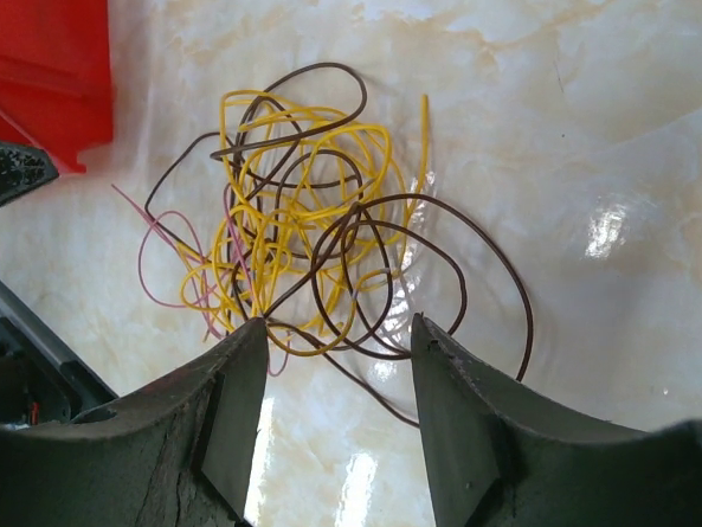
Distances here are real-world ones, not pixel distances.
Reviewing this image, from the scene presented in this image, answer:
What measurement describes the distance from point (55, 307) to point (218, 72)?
0.287 meters

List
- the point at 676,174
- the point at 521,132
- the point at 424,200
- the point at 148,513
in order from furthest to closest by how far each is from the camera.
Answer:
the point at 424,200 → the point at 521,132 → the point at 676,174 → the point at 148,513

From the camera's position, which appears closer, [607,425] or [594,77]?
[607,425]

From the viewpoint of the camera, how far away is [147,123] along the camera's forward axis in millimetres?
299

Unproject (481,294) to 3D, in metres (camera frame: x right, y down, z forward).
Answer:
(0.047, 0.011, 0.166)

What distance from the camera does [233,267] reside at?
241 mm

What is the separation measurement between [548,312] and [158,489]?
12.9 cm

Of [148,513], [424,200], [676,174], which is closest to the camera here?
[148,513]

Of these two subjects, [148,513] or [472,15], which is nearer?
[148,513]

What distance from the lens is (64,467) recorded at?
4.4 centimetres

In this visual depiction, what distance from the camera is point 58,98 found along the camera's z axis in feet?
0.956

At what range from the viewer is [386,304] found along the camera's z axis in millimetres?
188

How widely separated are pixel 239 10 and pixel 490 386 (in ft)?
0.756

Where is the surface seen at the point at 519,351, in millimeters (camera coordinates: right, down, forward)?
(58, 30, 158)

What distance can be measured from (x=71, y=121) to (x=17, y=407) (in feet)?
0.899

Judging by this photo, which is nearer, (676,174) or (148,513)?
(148,513)

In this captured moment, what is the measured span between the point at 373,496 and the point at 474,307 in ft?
0.321

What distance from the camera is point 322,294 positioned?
0.211 meters

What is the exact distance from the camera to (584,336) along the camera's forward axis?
14.5cm

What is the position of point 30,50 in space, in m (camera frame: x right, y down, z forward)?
(-0.194, -0.129, 0.277)

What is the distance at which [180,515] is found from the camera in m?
0.069

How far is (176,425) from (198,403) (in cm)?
1.2

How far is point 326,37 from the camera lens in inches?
8.02
